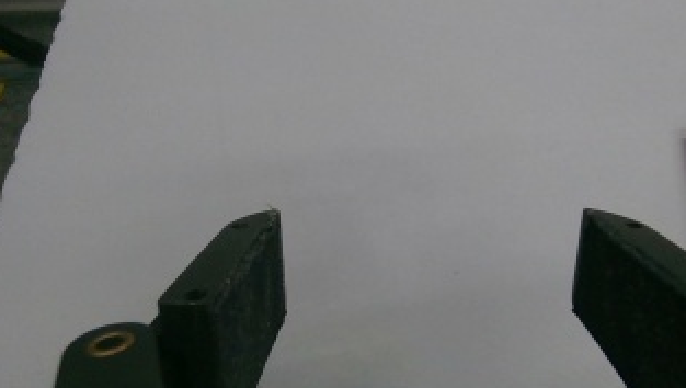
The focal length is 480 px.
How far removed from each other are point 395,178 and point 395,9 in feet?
0.397

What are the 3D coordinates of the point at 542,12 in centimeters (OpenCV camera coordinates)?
(11.2, -10.2, 26.2)

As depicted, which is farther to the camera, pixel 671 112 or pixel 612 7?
pixel 612 7

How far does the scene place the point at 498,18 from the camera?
25.6 cm

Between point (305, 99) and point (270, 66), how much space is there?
2.8 cm

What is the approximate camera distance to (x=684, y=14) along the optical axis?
267 mm

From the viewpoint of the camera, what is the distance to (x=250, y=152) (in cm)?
18.9

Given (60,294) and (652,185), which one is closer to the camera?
(60,294)

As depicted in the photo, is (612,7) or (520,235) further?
(612,7)

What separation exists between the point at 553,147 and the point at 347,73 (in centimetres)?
9.7

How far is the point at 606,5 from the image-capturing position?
0.884 feet

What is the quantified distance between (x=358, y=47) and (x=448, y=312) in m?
0.142

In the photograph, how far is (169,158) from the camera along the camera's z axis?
0.186 m

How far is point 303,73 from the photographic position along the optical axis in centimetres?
22.2

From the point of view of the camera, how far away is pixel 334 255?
16.0 cm

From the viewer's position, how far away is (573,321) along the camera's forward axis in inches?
5.70

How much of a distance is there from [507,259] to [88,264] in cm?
13.7

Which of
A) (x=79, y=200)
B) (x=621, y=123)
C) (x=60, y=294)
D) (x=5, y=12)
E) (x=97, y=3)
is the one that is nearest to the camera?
(x=60, y=294)

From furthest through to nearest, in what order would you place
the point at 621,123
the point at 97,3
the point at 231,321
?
the point at 97,3 → the point at 621,123 → the point at 231,321

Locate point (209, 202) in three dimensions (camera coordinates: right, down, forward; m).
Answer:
(-0.047, 0.003, 0.173)

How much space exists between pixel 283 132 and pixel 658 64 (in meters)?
0.195

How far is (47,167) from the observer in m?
0.183

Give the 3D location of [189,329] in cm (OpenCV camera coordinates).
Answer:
(-2.1, 1.9, 6.8)
